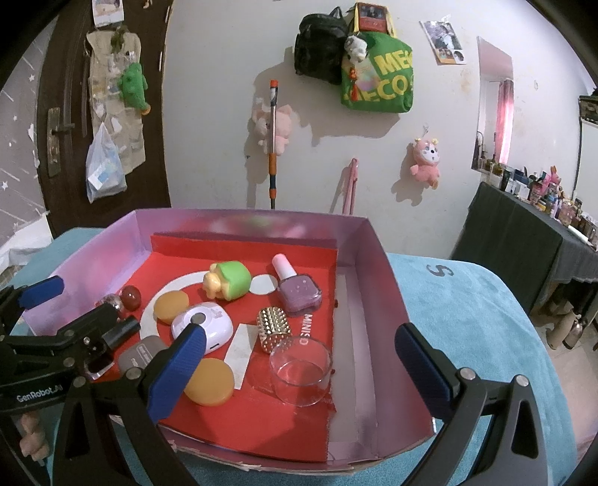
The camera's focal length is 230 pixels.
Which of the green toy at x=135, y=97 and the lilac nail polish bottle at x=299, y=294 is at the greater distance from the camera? The green toy.
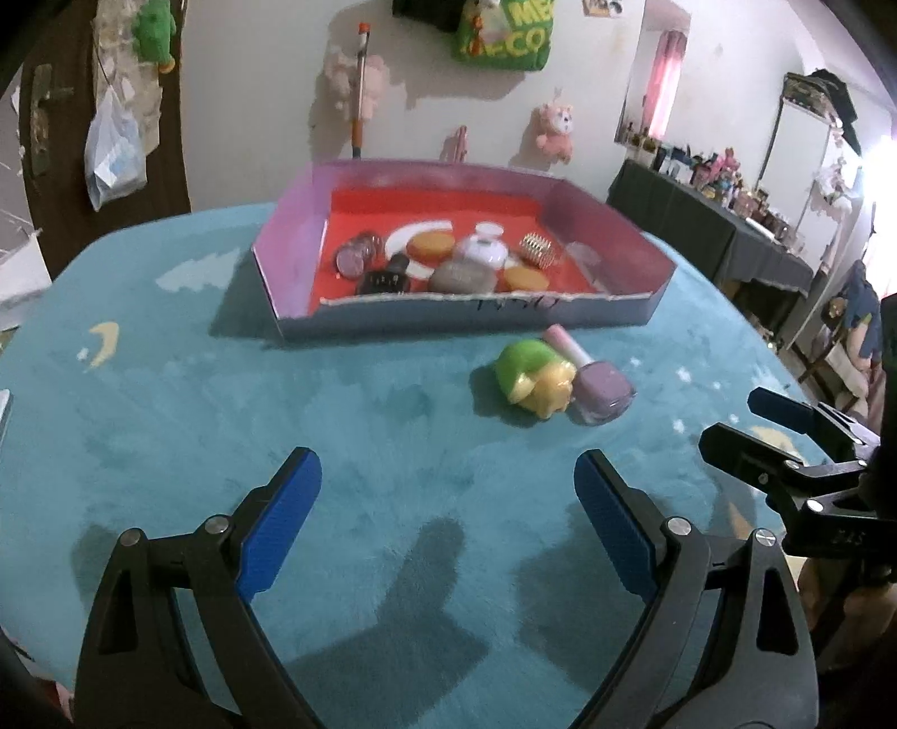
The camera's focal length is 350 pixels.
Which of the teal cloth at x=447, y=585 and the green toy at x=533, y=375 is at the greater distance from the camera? The green toy.
